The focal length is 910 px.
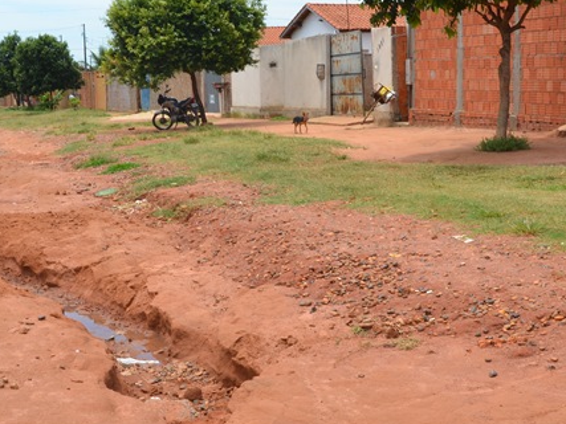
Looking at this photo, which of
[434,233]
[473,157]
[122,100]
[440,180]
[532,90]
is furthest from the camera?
[122,100]

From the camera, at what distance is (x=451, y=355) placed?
5549 mm

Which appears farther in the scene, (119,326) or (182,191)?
(182,191)

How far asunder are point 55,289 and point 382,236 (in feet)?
11.6

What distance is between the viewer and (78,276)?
9483 millimetres

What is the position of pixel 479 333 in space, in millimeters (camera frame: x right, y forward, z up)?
(1255, 5793, -776)

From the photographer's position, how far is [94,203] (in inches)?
505

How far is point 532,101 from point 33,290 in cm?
1208

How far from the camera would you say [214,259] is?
9.01 meters

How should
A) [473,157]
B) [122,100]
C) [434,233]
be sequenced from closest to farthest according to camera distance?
[434,233]
[473,157]
[122,100]

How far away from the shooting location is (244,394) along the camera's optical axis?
5.69 meters

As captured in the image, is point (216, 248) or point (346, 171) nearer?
point (216, 248)

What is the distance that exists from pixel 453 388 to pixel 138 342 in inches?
135

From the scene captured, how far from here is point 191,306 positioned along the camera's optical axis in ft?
25.3

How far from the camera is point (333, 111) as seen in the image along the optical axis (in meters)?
28.4

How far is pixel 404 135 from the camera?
19.3 metres

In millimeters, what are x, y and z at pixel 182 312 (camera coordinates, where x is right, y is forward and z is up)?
(-837, 7631, -834)

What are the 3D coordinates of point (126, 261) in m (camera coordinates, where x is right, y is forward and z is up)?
(-1.58, 9.28, -0.50)

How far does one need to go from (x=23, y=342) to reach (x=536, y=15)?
557 inches

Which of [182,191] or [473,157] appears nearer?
[182,191]

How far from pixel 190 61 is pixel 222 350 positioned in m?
20.1

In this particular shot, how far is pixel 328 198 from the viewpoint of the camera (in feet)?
34.2

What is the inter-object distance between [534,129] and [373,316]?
12909 mm
